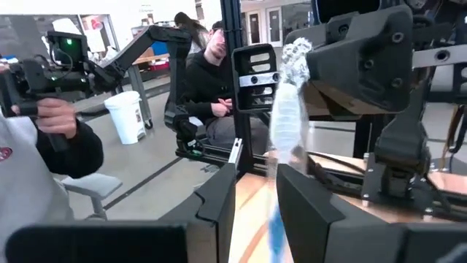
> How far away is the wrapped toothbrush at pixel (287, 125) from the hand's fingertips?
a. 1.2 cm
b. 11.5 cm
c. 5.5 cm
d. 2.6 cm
d. 2.6 cm
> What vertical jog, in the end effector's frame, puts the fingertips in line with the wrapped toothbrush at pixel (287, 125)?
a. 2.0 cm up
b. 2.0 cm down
a. 2.0 cm up
